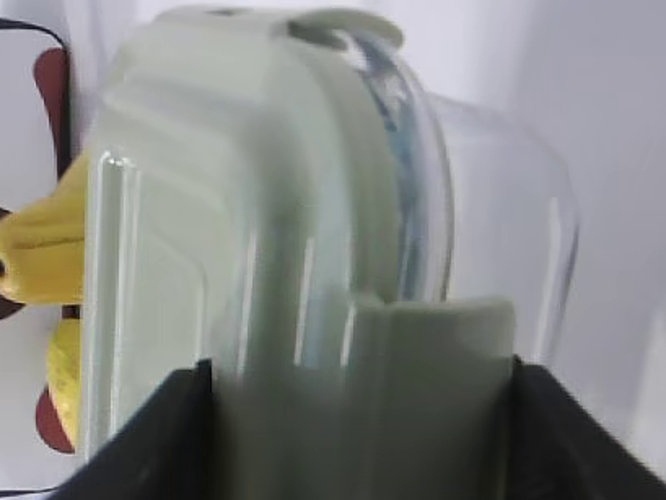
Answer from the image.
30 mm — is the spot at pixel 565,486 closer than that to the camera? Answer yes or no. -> no
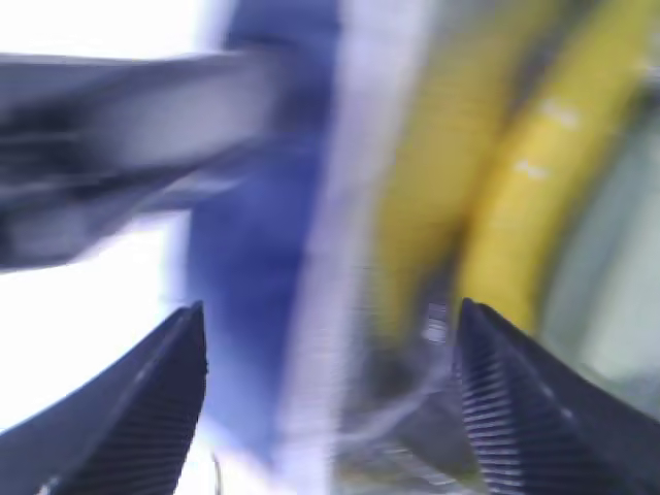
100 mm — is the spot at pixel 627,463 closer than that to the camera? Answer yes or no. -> yes
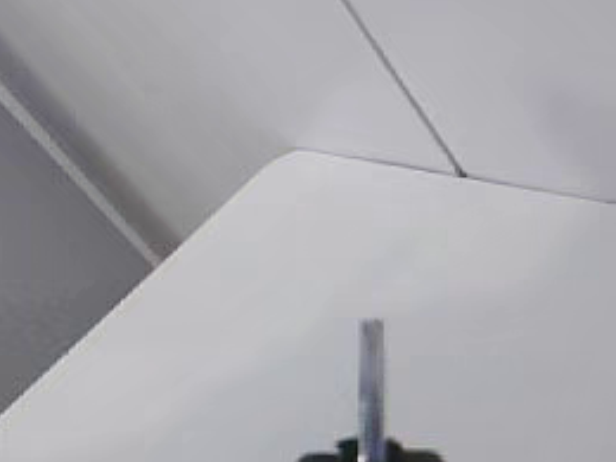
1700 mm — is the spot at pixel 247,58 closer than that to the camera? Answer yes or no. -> yes
